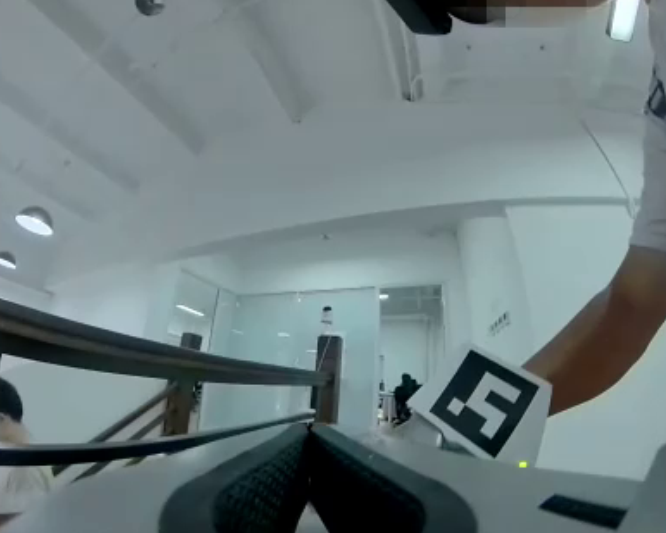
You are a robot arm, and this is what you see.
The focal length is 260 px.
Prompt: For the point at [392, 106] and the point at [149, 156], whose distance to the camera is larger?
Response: The point at [149, 156] is deeper.

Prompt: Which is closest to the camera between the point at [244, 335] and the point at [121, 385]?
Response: The point at [121, 385] is in front.

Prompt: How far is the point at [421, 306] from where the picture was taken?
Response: 17.0 feet, roughly.

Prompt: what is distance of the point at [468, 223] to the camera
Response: It's roughly 11.6 feet from the lens.

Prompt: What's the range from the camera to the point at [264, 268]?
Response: Depth: 16.5 feet.

